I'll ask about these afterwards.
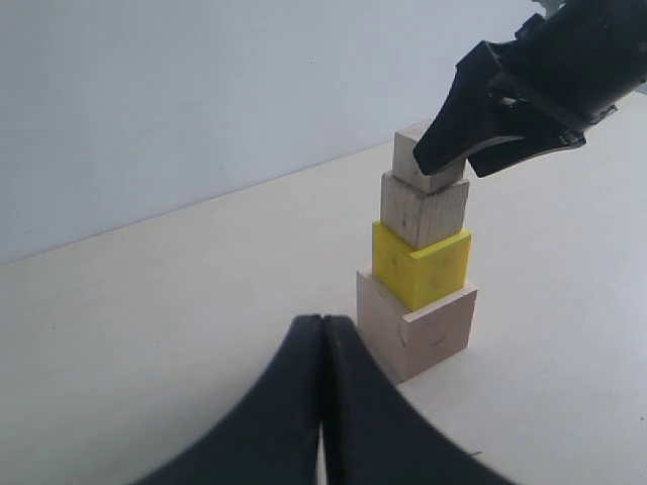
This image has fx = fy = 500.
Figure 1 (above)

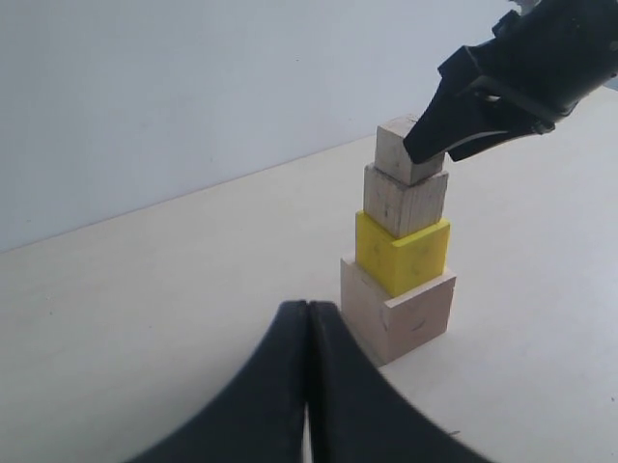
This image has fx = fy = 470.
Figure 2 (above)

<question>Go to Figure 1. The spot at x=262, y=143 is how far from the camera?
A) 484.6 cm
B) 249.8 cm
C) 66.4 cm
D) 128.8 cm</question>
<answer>C</answer>
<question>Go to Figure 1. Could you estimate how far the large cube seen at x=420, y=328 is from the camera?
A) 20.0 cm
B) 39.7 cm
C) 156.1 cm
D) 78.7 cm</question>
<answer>B</answer>
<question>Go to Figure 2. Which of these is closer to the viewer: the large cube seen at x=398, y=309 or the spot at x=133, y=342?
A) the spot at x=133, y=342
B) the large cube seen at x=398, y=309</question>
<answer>B</answer>
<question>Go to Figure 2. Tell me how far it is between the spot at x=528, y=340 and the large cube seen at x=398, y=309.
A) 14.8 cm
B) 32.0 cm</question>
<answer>A</answer>
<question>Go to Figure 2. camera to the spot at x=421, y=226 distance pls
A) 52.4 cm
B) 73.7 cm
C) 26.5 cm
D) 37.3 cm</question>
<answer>D</answer>
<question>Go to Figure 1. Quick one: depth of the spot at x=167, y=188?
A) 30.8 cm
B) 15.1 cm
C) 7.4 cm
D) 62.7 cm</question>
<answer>D</answer>
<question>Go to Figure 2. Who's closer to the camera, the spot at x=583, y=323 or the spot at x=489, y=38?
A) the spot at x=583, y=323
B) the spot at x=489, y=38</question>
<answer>A</answer>
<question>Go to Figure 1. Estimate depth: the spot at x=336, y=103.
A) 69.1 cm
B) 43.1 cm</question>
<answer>A</answer>
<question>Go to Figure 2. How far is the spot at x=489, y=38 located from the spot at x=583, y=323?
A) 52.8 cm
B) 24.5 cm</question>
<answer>A</answer>
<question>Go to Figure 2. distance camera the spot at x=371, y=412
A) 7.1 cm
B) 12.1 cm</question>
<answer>A</answer>
